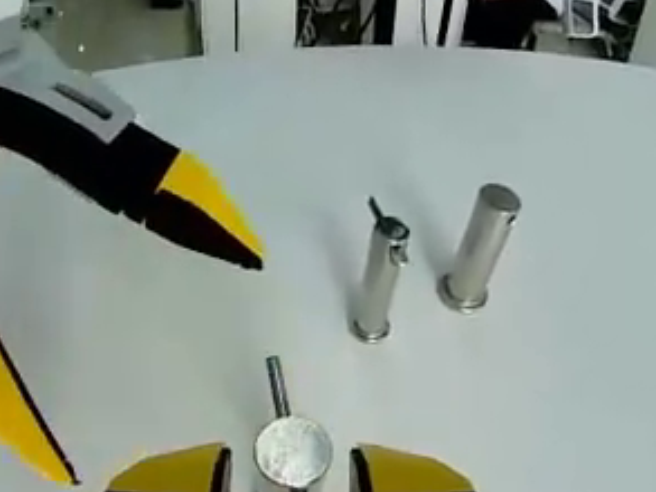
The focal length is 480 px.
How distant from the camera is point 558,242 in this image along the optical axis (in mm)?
272

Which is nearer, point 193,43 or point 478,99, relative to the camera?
point 478,99

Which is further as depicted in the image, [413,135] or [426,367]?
[413,135]

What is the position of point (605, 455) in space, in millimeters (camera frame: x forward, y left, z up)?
(173, -129, -93)

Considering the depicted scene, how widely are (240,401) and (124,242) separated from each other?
0.116 metres

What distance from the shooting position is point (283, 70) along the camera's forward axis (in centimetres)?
41.5

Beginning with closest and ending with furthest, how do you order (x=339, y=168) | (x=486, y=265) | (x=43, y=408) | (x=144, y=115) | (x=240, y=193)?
1. (x=43, y=408)
2. (x=486, y=265)
3. (x=240, y=193)
4. (x=339, y=168)
5. (x=144, y=115)

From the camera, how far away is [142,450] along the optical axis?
6.41 inches

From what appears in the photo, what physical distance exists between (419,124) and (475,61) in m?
0.184

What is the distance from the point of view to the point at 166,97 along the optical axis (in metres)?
0.367

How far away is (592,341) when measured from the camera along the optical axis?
219mm

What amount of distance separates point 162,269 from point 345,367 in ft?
0.347

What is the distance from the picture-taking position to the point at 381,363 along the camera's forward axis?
204mm

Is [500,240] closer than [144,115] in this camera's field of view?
Yes

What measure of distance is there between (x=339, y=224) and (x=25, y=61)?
0.596 ft

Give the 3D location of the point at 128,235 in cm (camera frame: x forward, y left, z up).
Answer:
(24.6, 11.0, 0.5)

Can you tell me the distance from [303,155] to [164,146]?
0.163 metres

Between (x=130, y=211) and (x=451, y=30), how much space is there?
2128mm

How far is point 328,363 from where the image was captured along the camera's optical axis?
20.1 cm

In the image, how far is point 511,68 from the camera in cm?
47.7

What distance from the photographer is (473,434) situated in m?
0.181

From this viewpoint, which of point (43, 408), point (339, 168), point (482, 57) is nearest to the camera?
point (43, 408)

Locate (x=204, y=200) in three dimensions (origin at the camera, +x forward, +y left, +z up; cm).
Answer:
(15.7, 4.2, 1.6)
